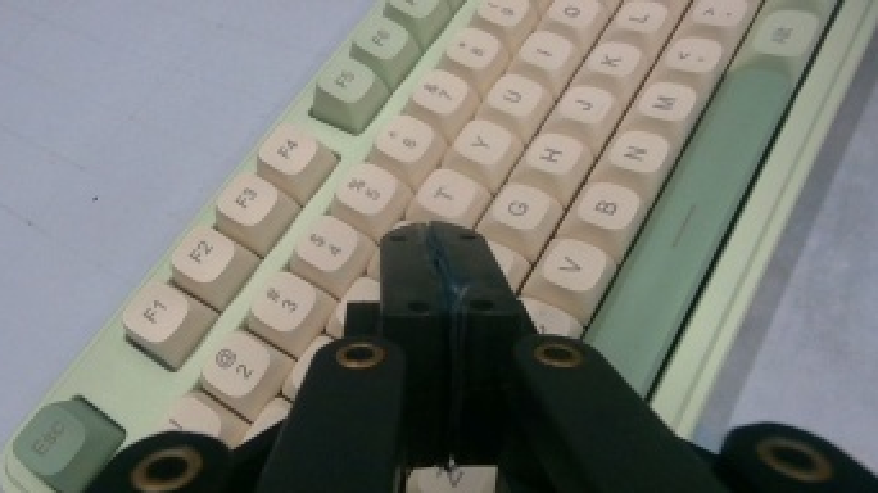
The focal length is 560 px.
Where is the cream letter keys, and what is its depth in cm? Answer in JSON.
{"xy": [522, 193], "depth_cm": 14.4}
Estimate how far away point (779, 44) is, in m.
0.151
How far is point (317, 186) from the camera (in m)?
0.159
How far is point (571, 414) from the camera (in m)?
0.067
